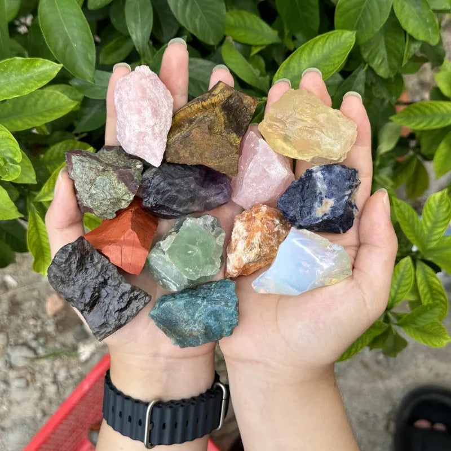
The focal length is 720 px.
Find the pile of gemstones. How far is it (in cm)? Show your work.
Position in the image: (195, 188)
Edges: (48, 273), (355, 138)
Apparent span = √((355 - 48)² + (273 - 138)²) = 335 px
True span ≈ 16.8 cm
Depth = focal length × true span / apparent span = 720 × 16.8 / 335 = 36.1 cm
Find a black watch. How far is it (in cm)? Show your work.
Position in the image: (165, 415)
Edges: (103, 416), (226, 412)
Apparent span = √((226 - 103)² + (416 - 412)²) = 123 px
True span ≈ 6.2 cm
Depth = focal length × true span / apparent span = 720 × 6.2 / 123 = 36.3 cm
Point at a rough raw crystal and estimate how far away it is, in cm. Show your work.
Position in the image: (95, 287)
Edges: (58, 251), (128, 321)
Apparent span = √((128 - 58)² + (321 - 251)²) = 99 px
True span ≈ 4.8 cm
Depth = focal length × true span / apparent span = 720 × 4.8 / 99 = 34.9 cm
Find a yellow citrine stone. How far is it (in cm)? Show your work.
Position in the image: (308, 128)
Edges: (265, 115), (353, 143)
Apparent span = √((353 - 265)² + (143 - 115)²) = 92 px
True span ≈ 4.7 cm
Depth = focal length × true span / apparent span = 720 × 4.7 / 92 = 36.8 cm
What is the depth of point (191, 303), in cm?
35.7
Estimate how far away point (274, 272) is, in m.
0.342
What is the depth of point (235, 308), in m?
0.348
